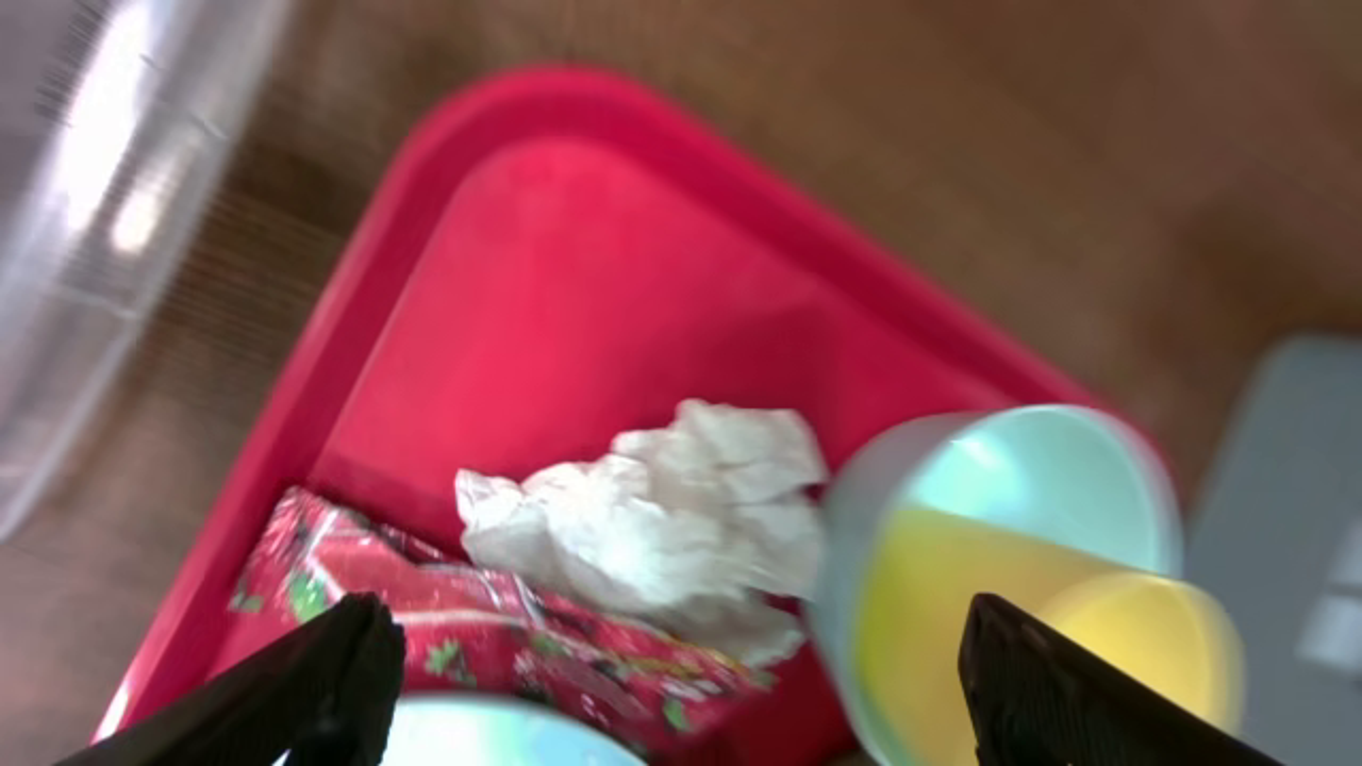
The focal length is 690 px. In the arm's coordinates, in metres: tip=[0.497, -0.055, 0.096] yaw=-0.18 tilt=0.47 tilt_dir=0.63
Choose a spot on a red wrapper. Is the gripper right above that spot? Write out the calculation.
Red wrapper: at (503, 639)
Spot straight below the gripper: (556, 466)
Gap right in the picture ≈ -0.015 m
Gap up in the picture ≈ -0.043 m
Picture right, in the arm's axes = (cos(yaw), sin(yaw)) = (cos(-0.18), sin(-0.18)) = (0.984, -0.179)
Picture up, in the arm's axes = (-sin(yaw), cos(yaw)) = (0.179, 0.984)
Move = gap right · picture right + gap up · picture up = -0.015 · (0.984, -0.179) + (-0.043) · (0.179, 0.984) = (-0.022, -0.040) m
Target = tip + move = (0.497, -0.055) + (-0.022, -0.040) = (0.475, -0.095) m
Distance to move = √((-0.022)² + (-0.040)²) = 0.046 m
Lined up (within 0.02 m)? 0.046 ≥ 0.02, so no
